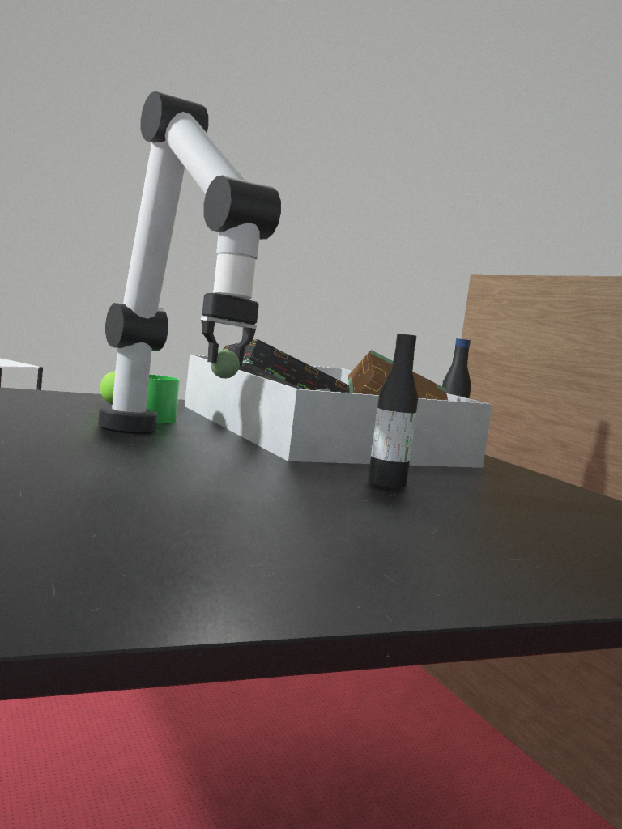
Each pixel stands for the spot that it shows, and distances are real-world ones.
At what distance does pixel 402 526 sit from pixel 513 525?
17.3cm

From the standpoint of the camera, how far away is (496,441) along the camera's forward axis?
2139 mm

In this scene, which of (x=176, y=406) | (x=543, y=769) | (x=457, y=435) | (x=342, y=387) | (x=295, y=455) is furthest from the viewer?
(x=543, y=769)

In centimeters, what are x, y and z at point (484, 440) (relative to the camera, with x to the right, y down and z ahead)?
(32.3, 4.7, 150.3)

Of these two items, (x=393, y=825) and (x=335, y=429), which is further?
(x=393, y=825)

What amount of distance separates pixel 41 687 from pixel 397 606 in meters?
0.31

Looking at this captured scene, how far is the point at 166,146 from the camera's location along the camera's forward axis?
1.33 metres

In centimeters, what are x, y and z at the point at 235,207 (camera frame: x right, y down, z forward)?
(-10.6, -29.1, 113.8)

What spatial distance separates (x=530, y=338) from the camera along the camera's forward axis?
2.04 meters

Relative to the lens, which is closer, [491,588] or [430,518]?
[491,588]

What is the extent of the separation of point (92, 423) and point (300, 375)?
1.452 ft

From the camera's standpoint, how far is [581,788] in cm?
179.6

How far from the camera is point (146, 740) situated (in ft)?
5.97

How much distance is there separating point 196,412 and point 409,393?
0.70m

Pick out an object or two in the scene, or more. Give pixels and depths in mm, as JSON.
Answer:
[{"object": "ball", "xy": [225, 364], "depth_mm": 1175}]

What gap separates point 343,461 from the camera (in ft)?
4.53

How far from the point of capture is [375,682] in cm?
225.8

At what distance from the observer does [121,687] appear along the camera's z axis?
559 mm
